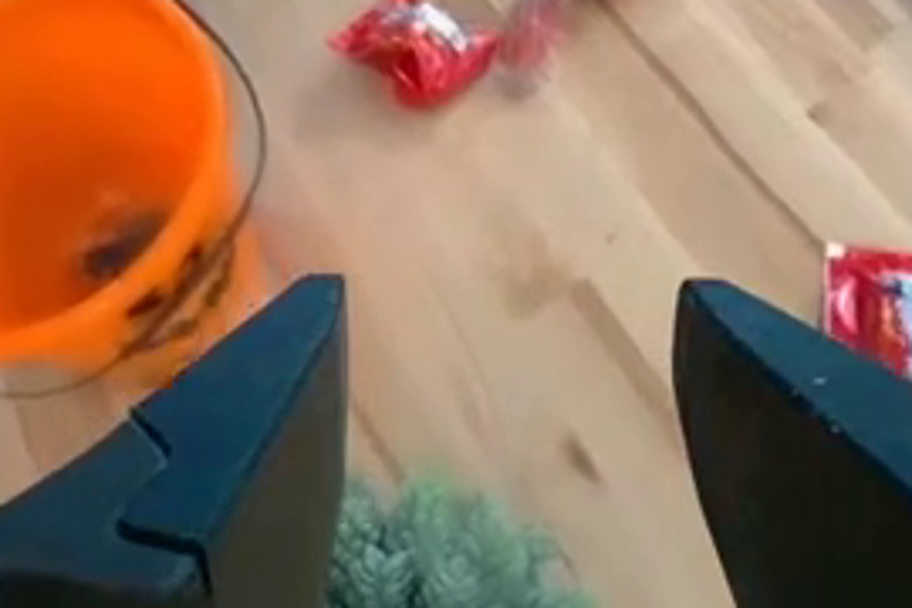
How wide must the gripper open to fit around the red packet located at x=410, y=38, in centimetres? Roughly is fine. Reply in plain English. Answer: The width of the red packet located at x=410, y=38 is 5 centimeters.
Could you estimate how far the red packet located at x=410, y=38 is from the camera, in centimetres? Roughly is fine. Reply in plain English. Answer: The z-distance from the camera to the red packet located at x=410, y=38 is 55 centimeters.
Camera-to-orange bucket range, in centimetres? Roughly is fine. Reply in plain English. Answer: Looking through the camera, the orange bucket is about 52 centimeters away.
